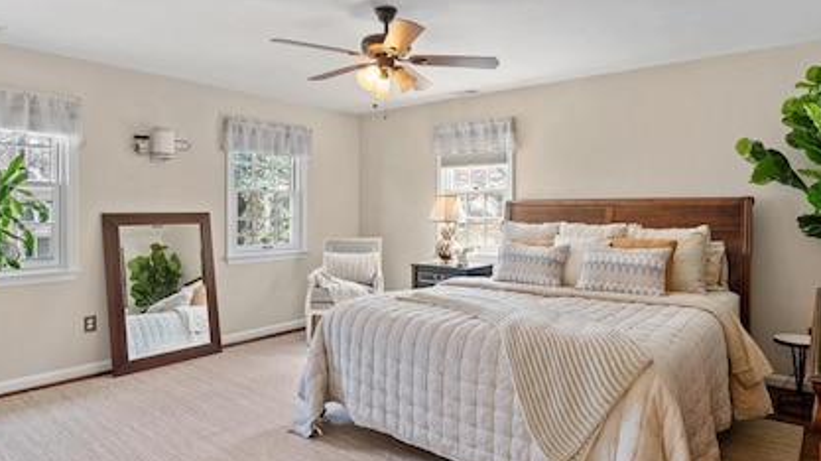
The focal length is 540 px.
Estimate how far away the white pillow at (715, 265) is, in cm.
376.4
